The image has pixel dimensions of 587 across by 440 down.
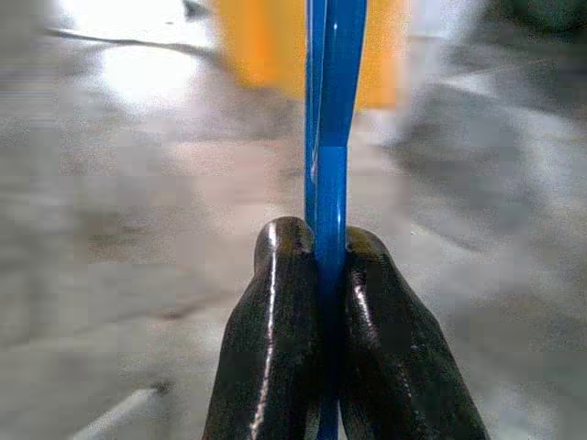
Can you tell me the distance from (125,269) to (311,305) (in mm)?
905

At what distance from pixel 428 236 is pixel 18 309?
0.955 meters

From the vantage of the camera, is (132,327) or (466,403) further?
(132,327)

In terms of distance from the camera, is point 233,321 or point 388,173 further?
point 388,173

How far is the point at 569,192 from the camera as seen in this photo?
831mm

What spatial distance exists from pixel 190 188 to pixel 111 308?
336 mm

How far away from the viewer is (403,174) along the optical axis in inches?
34.95

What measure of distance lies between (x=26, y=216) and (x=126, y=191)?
28.0 cm

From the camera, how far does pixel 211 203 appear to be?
0.920 metres

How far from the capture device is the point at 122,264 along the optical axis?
875mm

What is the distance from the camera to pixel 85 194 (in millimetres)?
994

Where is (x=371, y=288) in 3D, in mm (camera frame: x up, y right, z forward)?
(-12, 13, 64)

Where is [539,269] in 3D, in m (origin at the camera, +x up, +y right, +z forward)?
(-0.107, 0.526, 0.799)

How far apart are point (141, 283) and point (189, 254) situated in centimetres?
12.5

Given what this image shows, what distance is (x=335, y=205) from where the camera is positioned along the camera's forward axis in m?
0.072

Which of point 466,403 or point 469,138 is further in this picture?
point 469,138

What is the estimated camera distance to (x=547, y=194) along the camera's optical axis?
0.834 metres

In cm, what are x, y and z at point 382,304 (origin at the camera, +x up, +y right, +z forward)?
(-1.4, 1.4, 6.2)

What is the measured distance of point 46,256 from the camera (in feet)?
3.004

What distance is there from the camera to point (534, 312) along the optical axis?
78.9cm

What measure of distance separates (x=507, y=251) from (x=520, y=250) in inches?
1.11
